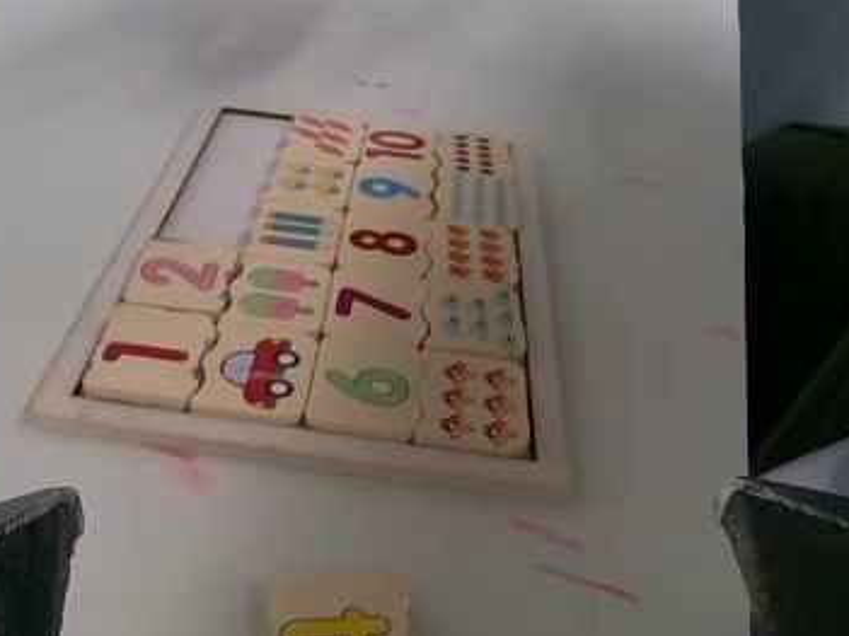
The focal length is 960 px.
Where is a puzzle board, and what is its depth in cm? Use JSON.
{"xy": [293, 443], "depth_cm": 23.1}
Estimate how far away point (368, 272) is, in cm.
29.0
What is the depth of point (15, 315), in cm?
26.8
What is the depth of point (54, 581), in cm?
9.4
